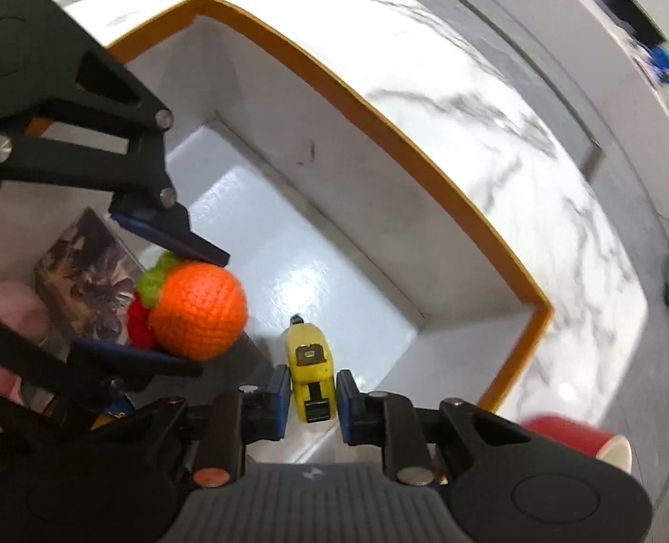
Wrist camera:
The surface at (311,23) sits 27 centimeters from the camera.
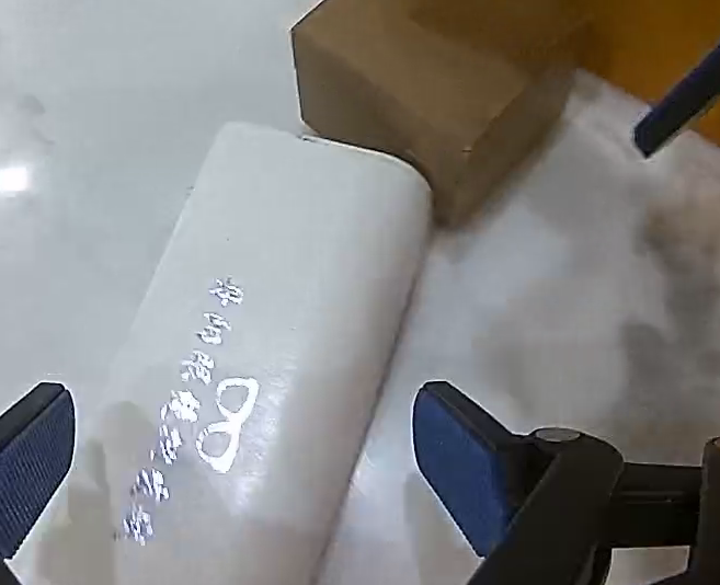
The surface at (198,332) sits 21 centimeters from the camera.
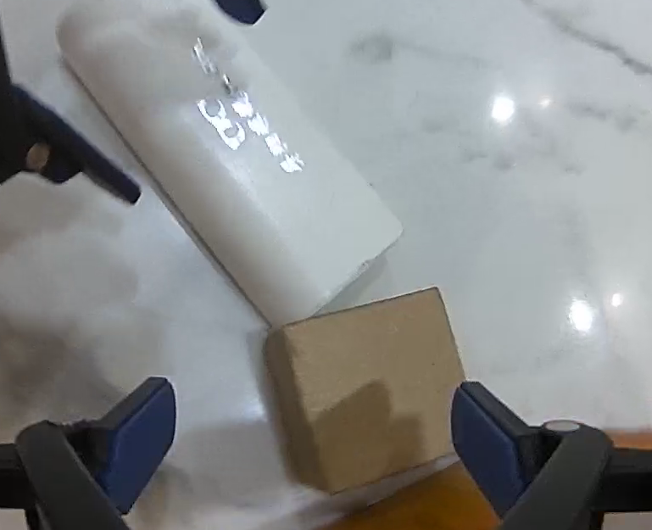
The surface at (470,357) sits 25 centimeters from the camera.
